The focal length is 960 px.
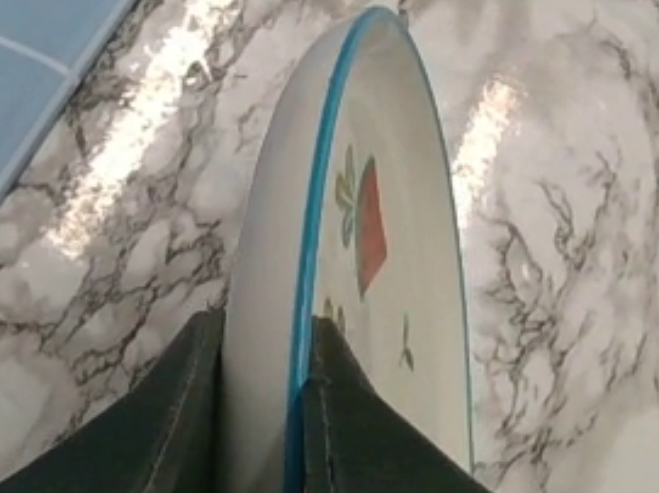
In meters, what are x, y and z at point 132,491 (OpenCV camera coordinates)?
(-0.017, 0.021, 0.082)

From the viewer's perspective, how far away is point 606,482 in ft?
1.139

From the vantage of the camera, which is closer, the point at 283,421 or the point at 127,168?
the point at 283,421

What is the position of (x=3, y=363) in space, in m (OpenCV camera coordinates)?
(-0.098, 0.035, 0.283)

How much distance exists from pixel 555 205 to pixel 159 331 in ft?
0.534

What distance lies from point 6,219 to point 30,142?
0.026 metres

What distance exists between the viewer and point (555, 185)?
0.373m

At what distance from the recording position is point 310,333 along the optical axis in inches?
4.85

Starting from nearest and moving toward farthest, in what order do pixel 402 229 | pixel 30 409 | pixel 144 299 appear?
1. pixel 402 229
2. pixel 30 409
3. pixel 144 299

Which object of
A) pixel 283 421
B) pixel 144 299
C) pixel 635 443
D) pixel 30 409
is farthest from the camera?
pixel 635 443

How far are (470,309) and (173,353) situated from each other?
22.9cm

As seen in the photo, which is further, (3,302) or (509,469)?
(509,469)

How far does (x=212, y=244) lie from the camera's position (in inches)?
12.45

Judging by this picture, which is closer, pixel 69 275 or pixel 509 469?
pixel 69 275

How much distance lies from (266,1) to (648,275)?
183mm

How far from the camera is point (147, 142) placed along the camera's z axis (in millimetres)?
317

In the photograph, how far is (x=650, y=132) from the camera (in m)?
0.398

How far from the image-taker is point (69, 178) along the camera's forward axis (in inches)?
11.98

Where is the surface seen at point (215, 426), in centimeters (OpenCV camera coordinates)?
(-1.4, 2.2, 11.6)

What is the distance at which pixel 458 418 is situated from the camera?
282 mm

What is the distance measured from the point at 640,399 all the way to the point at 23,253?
229 mm

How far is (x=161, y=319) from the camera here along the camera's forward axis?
11.96 inches

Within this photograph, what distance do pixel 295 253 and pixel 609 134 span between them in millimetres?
291
